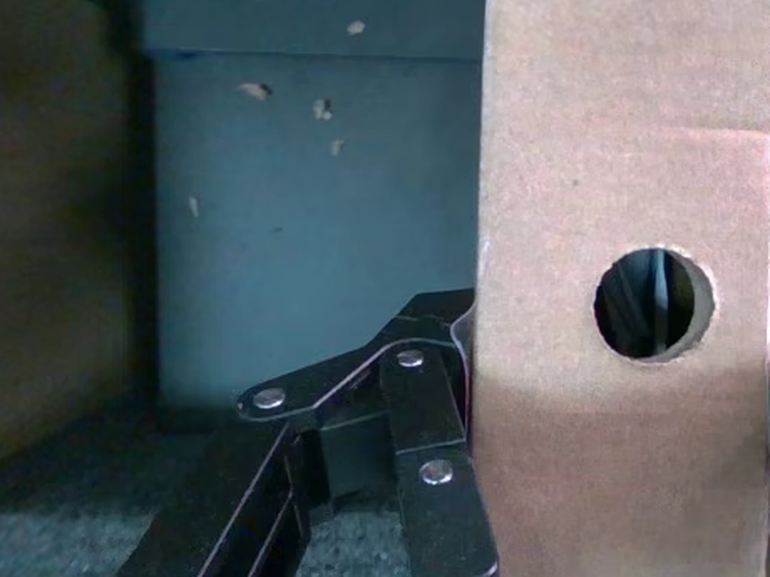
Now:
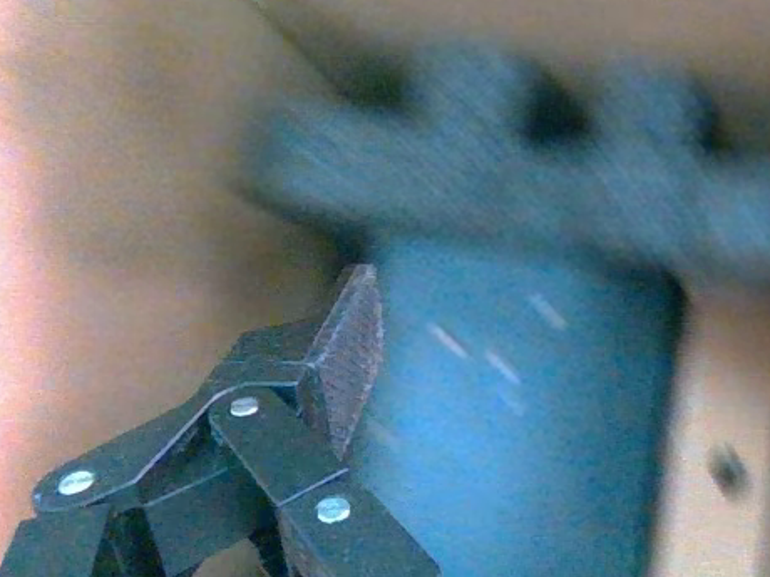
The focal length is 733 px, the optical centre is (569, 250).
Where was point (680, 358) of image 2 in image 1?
hidden
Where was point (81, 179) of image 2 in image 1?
out of view
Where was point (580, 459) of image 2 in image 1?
[412, 208]
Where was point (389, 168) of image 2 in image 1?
out of view
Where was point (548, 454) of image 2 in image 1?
[376, 207]
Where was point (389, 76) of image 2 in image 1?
out of view
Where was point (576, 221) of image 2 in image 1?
out of view
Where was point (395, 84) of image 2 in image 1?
out of view
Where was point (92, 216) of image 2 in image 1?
out of view
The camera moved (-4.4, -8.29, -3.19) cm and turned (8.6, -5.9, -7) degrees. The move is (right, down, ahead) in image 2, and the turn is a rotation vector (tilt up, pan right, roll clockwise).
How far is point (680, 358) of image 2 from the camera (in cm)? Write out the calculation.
In image 1: hidden, so can't triangulate
Estimated depth ≈ 37.5 cm
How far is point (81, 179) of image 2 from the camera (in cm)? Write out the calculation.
In image 1: out of view, so can't triangulate
Estimated depth ≈ 22.4 cm
